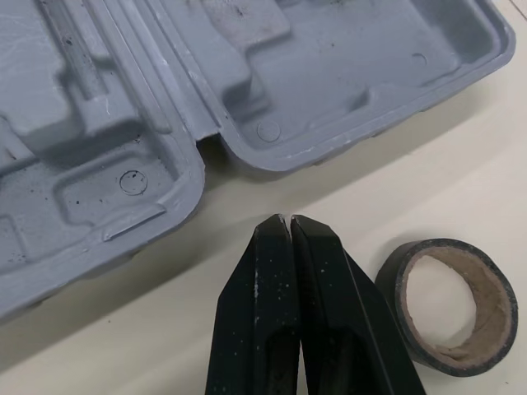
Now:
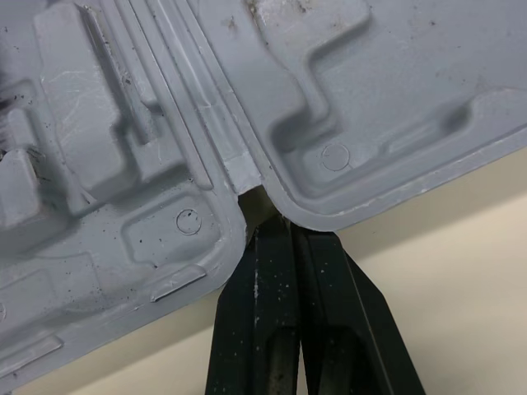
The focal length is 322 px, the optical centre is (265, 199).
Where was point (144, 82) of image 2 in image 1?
moved
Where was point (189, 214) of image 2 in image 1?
moved
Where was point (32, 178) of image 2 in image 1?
out of view
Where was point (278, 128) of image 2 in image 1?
moved
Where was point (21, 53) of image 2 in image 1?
out of view
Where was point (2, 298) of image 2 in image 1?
out of view
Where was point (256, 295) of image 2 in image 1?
on the gripper
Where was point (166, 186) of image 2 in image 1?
moved
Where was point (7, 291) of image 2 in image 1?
out of view
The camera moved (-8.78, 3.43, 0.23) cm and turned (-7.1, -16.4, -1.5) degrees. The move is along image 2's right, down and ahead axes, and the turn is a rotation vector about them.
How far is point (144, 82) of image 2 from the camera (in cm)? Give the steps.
Match in image 1: it moved, so can't triangulate
Estimated depth ≈ 9.1 cm
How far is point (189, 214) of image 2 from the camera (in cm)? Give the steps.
Match in image 1: it moved, so can't triangulate
Estimated depth ≈ 9.5 cm
